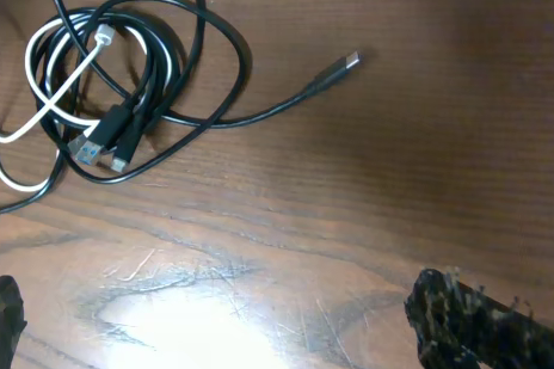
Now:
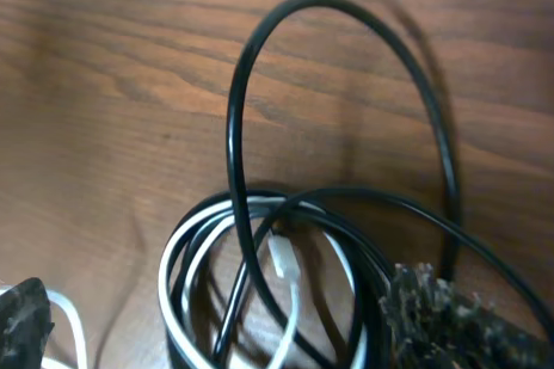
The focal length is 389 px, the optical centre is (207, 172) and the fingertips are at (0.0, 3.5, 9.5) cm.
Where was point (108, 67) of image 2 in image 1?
out of view
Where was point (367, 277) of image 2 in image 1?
[151, 46]
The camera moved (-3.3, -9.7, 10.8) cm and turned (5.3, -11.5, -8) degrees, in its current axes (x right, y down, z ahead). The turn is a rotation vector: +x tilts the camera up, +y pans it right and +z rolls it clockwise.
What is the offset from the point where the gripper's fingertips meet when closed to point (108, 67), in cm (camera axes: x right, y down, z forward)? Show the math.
Same point in image 1: out of view, so can't triangulate
Depth ~ 23.2 cm
Right of the camera = (x - centre x) * depth / focal length = (108 - 207) * 23.2 / 389 = -5.9 cm
Down from the camera = (y - centre y) * depth / focal length = (67 - 172) * 23.2 / 389 = -6.3 cm
From the fingertips = (right, down, depth) - fingertips = (-5.9, -6.3, 23.2) - (0.0, 3.5, 9.5) = (-5.9, -9.8, 13.7) cm
Between the fingers? no
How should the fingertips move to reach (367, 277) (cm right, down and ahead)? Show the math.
Same point in image 1: (151, 46)
Lens distortion: small
With the camera's turn undone = (151, 46) rotated by (-5.3, 11.5, 8) degrees = (245, 84)
Parallax in y = 84 - 277 = -193 px
Pixels from centre = 84 - 172 = -88 px
Depth = (focal length * move down - pixels from centre * move ahead) / parallax = (389 * (-9.7) - (-88) * 10.8) / (-193) = (-3773.3 - (-950.4)) / (-193) = -2822.9 / (-193) = 14.6 cm
Right of the camera = (x - centre x) * depth / focal length = (367 - 207) * 14.6 / 389 = 6.0 cm
Down from the camera = (y - centre y) * depth / focal length = (277 - 172) * 14.6 / 389 = 3.9 cm
From the fingertips = (right, down, depth) - fingertips = (6.0, 3.9, 14.6) - (0.0, 3.5, 9.5) = (6.0, 0.4, 5.1) cm
Between the fingers? no
